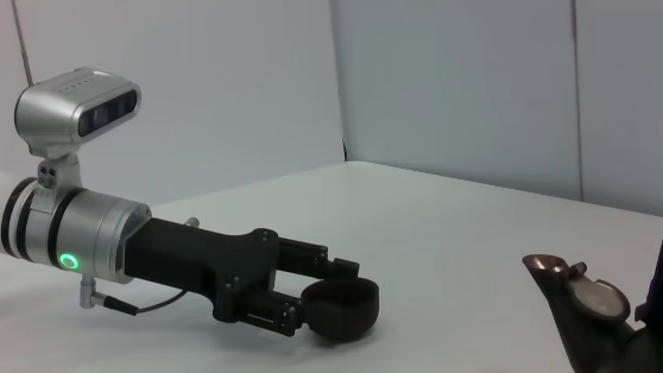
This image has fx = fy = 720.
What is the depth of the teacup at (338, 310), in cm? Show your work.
True span ≈ 5.0 cm
Edge pixels: (303, 312), (379, 308)
Span in the image = √((379 − 303)² + (312 − 308)²) = 76 px
Distance from the camera = focal length × true span ÷ span in the image = 720 × 5.0 ÷ 76 = 47.4 cm
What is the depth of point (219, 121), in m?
0.936
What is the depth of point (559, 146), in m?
0.716
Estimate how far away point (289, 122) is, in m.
0.983
